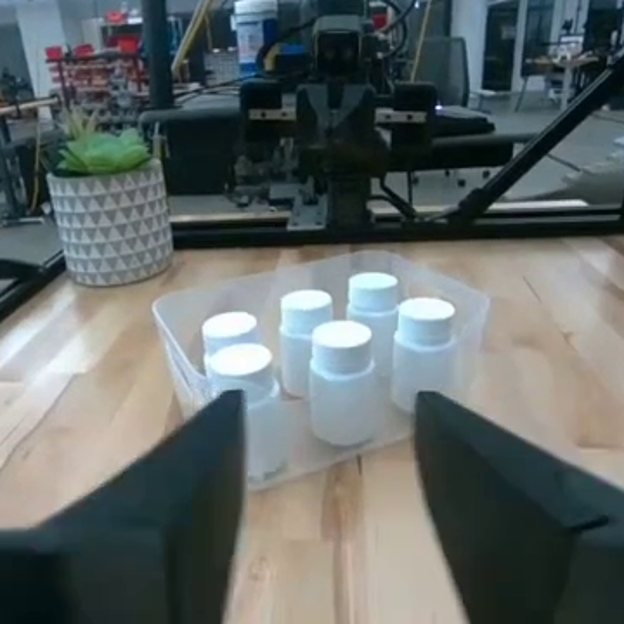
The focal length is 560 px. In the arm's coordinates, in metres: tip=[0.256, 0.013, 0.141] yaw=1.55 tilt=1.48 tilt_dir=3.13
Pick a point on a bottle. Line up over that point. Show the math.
Bottle: pixel (423, 363)
Where the gripper would land: below the picture
Offset right in the picture ~ 0.073 m
Offset up in the picture ~ 0.215 m
Picture right, in the arm's axes = (cos(yaw), sin(yaw)) = (cos(1.55), sin(1.55)) = (0.021, 1.000)
Picture up, in the arm's axes = (-sin(yaw), cos(yaw)) = (-1.000, 0.021)
Move = offset right * picture right + offset up * picture up = 0.073 * (0.021, 1.000) + 0.215 * (-1.000, 0.021) = (-0.213, 0.078) m
Target = tip + move = (0.256, 0.013) + (-0.213, 0.078) = (0.043, 0.091) m
Length of the move = sqrt((-0.213)**2 + 0.078**2) = 0.227 m
Lined up before the move (within 0.02 m)? 0.227 >= 0.02, so no
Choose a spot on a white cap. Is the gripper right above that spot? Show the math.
White cap: pixel (342, 337)
Where the gripper would land: below the picture
Offset right in the picture ~ 0.021 m
Offset up in the picture ~ 0.207 m
Picture right, in the arm's axes = (cos(yaw), sin(yaw)) = (cos(1.55), sin(1.55)) = (0.021, 1.000)
Picture up, in the arm's axes = (-sin(yaw), cos(yaw)) = (-1.000, 0.021)
Move = offset right * picture right + offset up * picture up = 0.021 * (0.021, 1.000) + 0.207 * (-1.000, 0.021) = (-0.207, 0.025) m
Target = tip + move = (0.256, 0.013) + (-0.207, 0.025) = (0.049, 0.038) m
Length of the move = sqrt((-0.207)**2 + 0.025**2) = 0.209 m
Lined up (within 0.02 m)? 0.209 >= 0.02, so no
